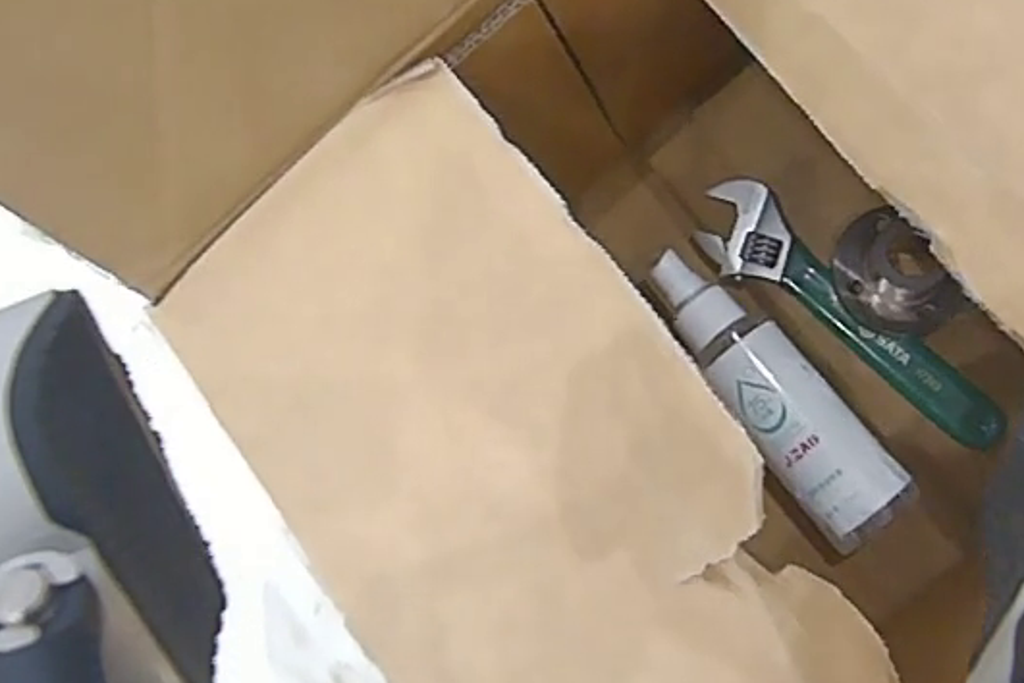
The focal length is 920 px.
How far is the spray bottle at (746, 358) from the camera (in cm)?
36.6
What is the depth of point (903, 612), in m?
0.36
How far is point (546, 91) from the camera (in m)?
0.34
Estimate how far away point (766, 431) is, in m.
0.36
